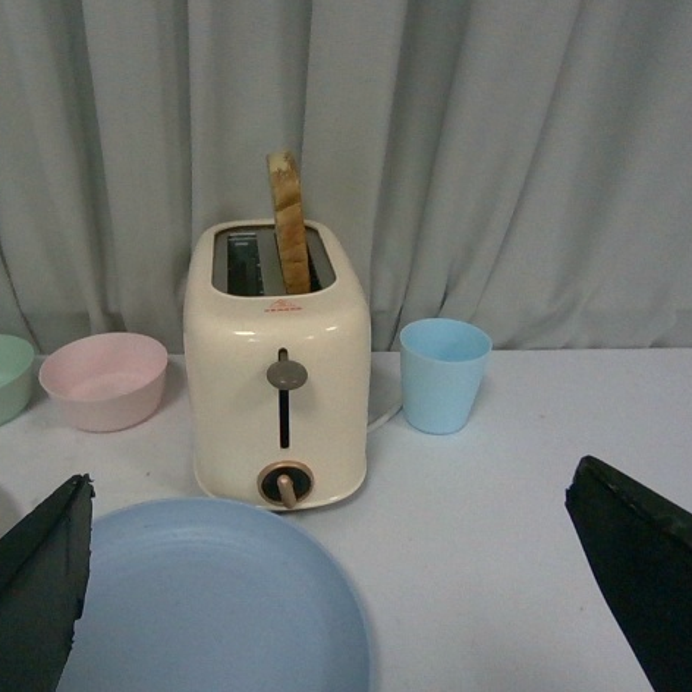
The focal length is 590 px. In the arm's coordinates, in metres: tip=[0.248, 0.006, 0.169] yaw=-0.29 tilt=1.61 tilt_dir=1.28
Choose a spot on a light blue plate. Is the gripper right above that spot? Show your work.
Light blue plate: pixel (217, 606)
Where the gripper would land: below the image
Gap right in the image ≈ -0.042 m
Gap up in the image ≈ 0.169 m
Image right, in the arm's axes = (cos(yaw), sin(yaw)) = (cos(-0.29), sin(-0.29)) = (0.958, -0.286)
Image up, in the arm's axes = (-sin(yaw), cos(yaw)) = (0.286, 0.958)
Move = gap right · image right + gap up · image up = -0.042 · (0.958, -0.286) + 0.169 · (0.286, 0.958) = (0.008, 0.174) m
New position = tip + move = (0.248, 0.006) + (0.008, 0.174) = (0.256, 0.180) m
Distance to move = √(0.008² + 0.174²) = 0.174 m
Lined up (within 0.02 m)? 0.174 ≥ 0.02, so no
